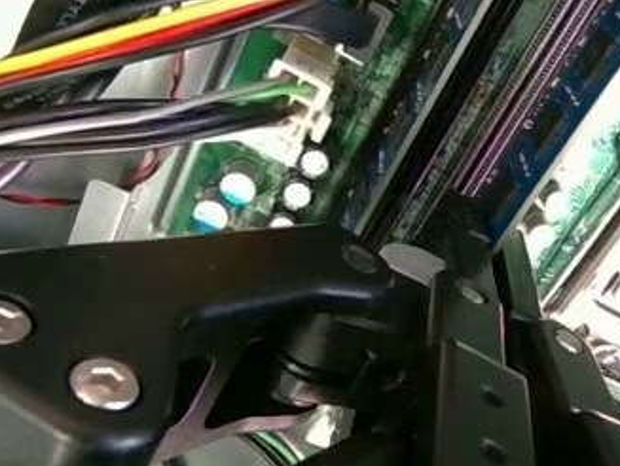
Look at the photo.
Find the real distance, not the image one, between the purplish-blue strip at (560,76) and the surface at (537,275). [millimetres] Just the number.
52
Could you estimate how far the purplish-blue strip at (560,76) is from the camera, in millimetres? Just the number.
155
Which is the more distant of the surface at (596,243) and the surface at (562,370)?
surface at (596,243)
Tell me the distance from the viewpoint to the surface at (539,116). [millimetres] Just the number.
158
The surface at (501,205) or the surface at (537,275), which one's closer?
surface at (501,205)
